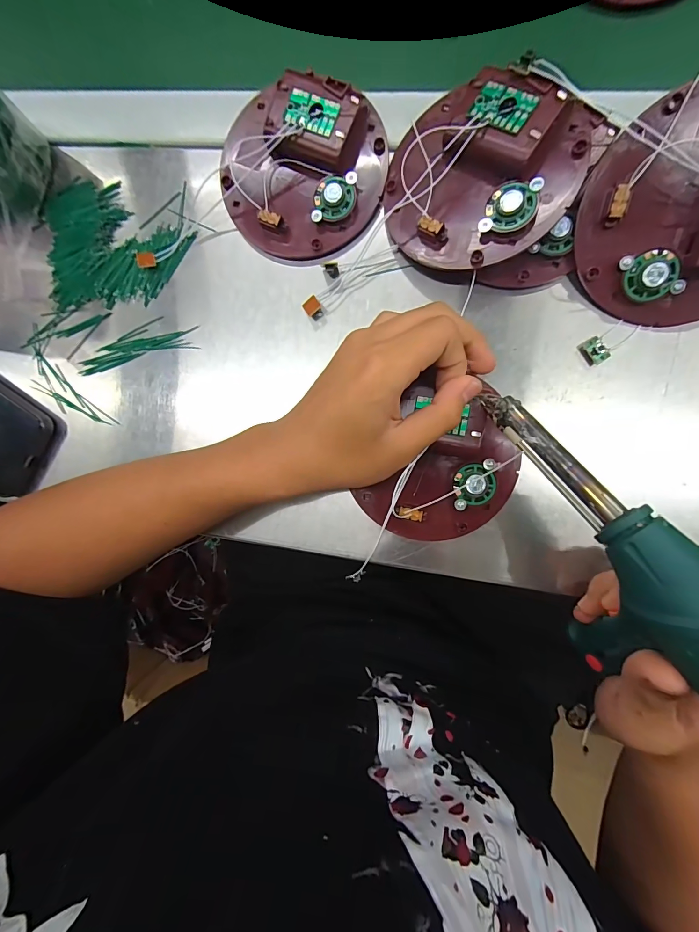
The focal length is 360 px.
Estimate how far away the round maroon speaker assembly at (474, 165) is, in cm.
22.9
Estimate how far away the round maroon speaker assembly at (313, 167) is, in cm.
25.5
